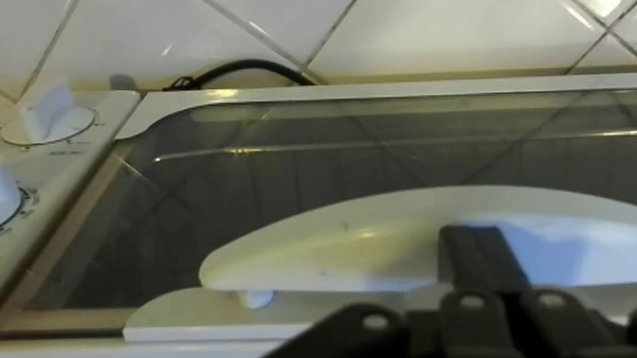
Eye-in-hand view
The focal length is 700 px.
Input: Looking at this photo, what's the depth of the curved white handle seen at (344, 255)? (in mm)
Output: 186 mm
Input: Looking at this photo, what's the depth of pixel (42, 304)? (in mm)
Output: 219 mm
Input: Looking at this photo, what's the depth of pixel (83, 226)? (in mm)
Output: 258 mm
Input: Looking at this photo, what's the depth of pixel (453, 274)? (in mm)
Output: 145 mm
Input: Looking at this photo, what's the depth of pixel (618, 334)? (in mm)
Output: 120 mm
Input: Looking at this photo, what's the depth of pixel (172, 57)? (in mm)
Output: 371 mm
